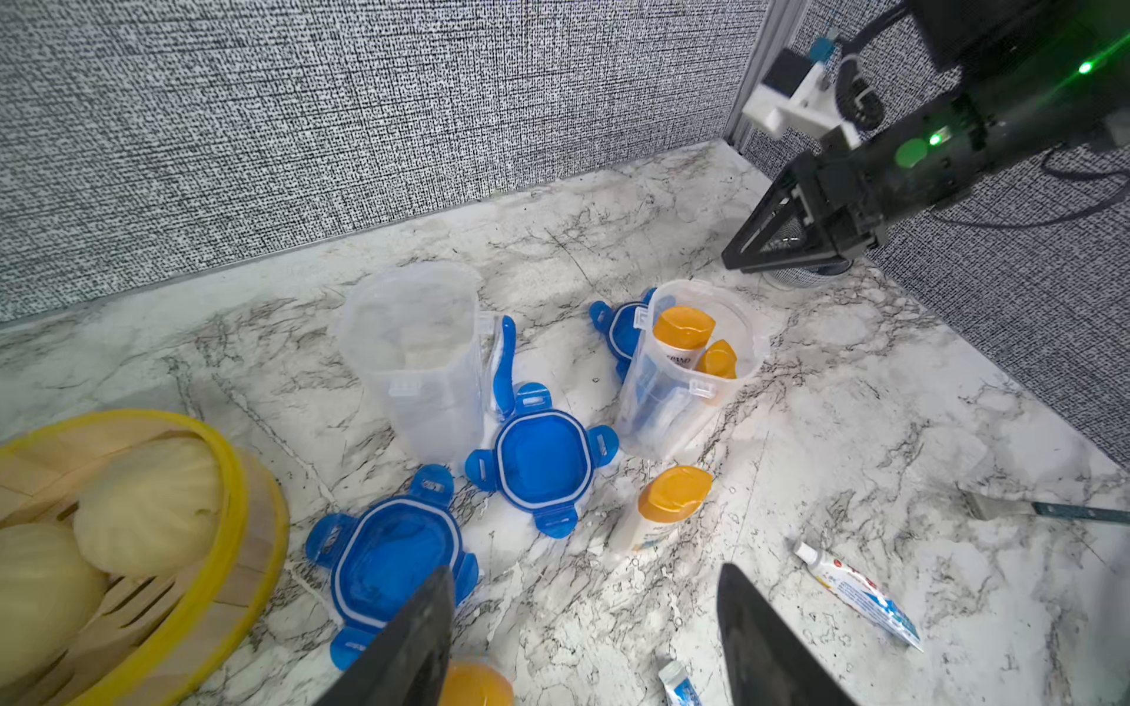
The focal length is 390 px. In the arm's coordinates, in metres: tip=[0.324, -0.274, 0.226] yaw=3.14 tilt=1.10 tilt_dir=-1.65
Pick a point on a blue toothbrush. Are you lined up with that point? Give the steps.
Blue toothbrush: at (504, 360)
Where the gripper would land if lowered straight down: (530, 635)
Error right in the picture: about -0.037 m
Error up in the picture: about 0.198 m
Picture right, in the arm's axes = (cos(yaw), sin(yaw)) = (cos(3.14), sin(3.14)) = (-1.000, 0.002)
Picture up, in the arm's axes = (-sin(yaw), cos(yaw)) = (-0.002, -1.000)
Move = error right * picture right + error up * picture up = -0.037 * (-1.000, 0.002) + 0.198 * (-0.002, -1.000) = (0.037, -0.198) m
New position = tip + move = (0.324, -0.274) + (0.037, -0.198) = (0.361, -0.472) m
Length of the move = sqrt(0.037^2 + (-0.198)^2) = 0.201 m
Lined up (within 0.02 m)? 0.201 >= 0.02, so no
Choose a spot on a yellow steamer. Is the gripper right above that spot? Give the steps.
Yellow steamer: at (263, 532)
Where the gripper would land if lowered straight down: (530, 635)
Error right in the picture: about -0.174 m
Error up in the picture: about 0.049 m
Picture right, in the arm's axes = (cos(yaw), sin(yaw)) = (cos(3.14), sin(3.14)) = (-1.000, 0.002)
Picture up, in the arm's axes = (-sin(yaw), cos(yaw)) = (-0.002, -1.000)
Move = error right * picture right + error up * picture up = -0.174 * (-1.000, 0.002) + 0.049 * (-0.002, -1.000) = (0.174, -0.049) m
New position = tip + move = (0.324, -0.274) + (0.174, -0.049) = (0.498, -0.323) m
Length of the move = sqrt(0.174^2 + (-0.049)^2) = 0.181 m
Lined up (within 0.02 m)? 0.181 >= 0.02, so no
